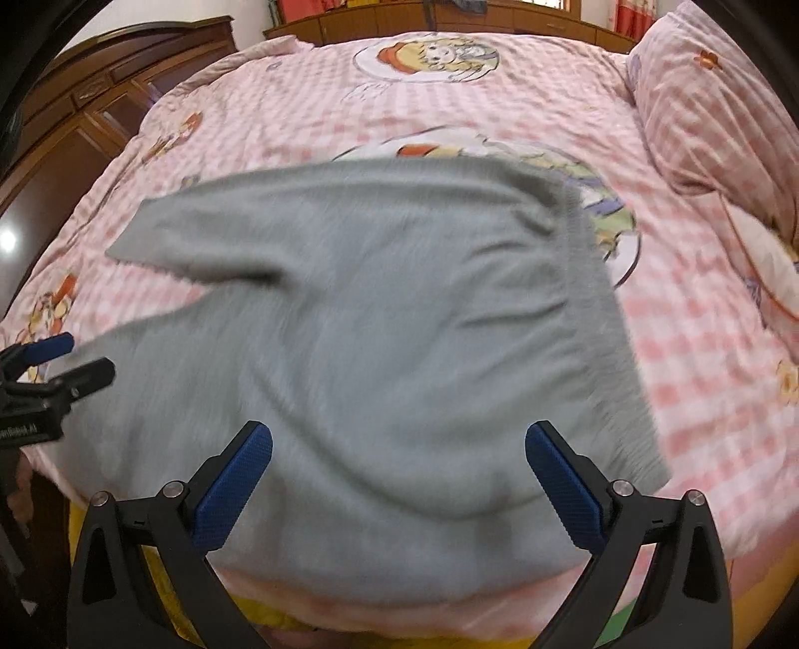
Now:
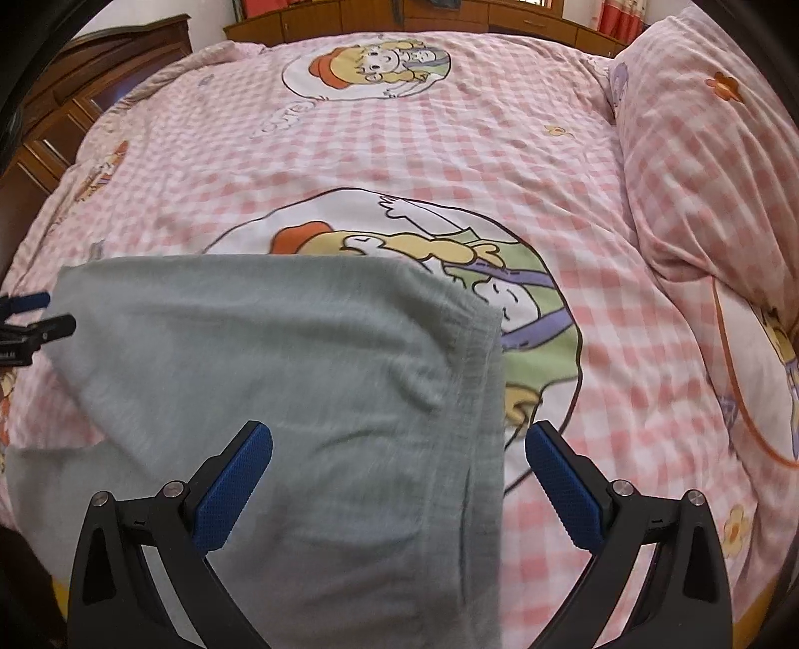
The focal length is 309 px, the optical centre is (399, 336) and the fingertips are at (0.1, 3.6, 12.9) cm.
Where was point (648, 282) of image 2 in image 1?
[672, 194]
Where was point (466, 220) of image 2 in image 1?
[540, 150]
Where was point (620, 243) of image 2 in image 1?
[648, 170]
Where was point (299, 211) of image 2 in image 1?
[414, 139]
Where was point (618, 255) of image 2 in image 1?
[648, 175]
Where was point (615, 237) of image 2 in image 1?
[644, 167]
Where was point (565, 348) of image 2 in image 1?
[623, 220]
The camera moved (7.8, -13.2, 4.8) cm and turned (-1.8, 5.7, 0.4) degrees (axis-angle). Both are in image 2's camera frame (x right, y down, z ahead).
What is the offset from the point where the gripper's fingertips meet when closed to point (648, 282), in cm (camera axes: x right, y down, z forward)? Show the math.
Same point in image 1: (672, 194)
Lens distortion: too large to triangulate
Depth ~ 20.5 cm
Right of the camera ~ 22.1 cm
Down from the camera ~ -4.8 cm
From the fingertips = (right, down, depth) - fingertips = (22.1, -4.8, 20.5) - (0.1, 3.6, 12.9) = (22.0, -8.4, 7.6) cm
Is that point where the fingertips would close? no
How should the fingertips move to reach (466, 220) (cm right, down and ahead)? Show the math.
Same point in image 1: (540, 150)
Lens distortion: too large to triangulate
Depth ~ 25.0 cm
Right of the camera ~ 5.7 cm
Down from the camera ~ -10.0 cm
From the fingertips = (right, down, depth) - fingertips = (5.7, -10.0, 25.0) - (0.1, 3.6, 12.9) = (5.6, -13.6, 12.1) cm
Is that point where the fingertips would close? no
